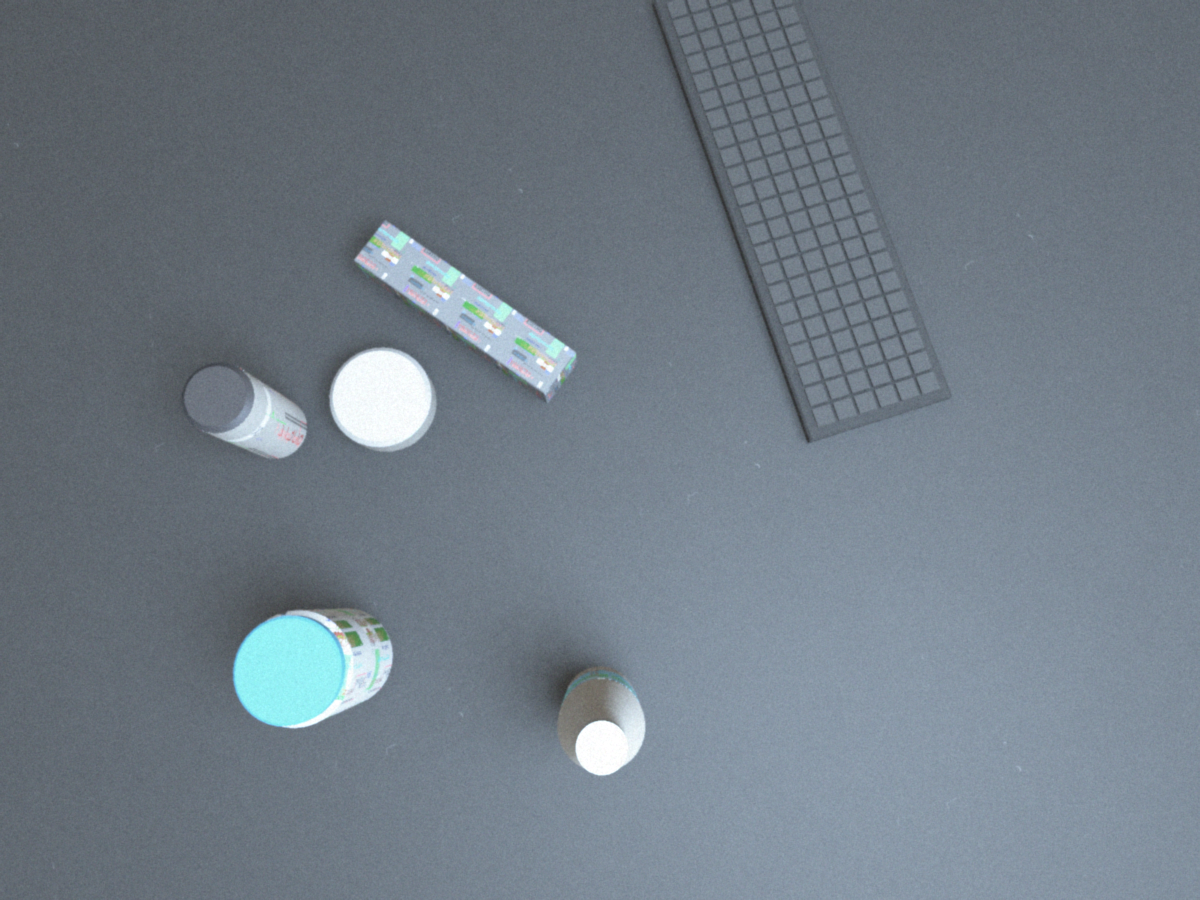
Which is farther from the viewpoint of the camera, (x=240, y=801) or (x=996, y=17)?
(x=996, y=17)

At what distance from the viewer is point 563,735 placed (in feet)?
2.044

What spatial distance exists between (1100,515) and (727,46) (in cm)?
52.9

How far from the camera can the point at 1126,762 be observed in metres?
0.765

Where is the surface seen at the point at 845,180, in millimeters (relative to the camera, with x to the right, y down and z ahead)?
(218, -240, 826)

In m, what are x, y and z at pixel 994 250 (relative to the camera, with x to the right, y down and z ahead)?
(0.354, -0.179, 0.834)

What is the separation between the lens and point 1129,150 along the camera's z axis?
2.789ft

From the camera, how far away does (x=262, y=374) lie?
32.06 inches

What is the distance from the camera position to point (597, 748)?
543 millimetres

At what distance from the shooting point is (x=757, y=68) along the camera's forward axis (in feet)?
2.766

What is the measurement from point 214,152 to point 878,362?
625 millimetres

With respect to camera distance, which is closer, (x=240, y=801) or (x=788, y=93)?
(x=240, y=801)

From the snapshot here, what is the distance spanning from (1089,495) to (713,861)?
1.457ft

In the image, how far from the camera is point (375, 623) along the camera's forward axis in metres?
0.760

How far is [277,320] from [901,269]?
1.811ft

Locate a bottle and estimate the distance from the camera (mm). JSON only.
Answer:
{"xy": [601, 720], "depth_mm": 550}

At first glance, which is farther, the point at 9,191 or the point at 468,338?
the point at 9,191

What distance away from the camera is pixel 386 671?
2.480 feet
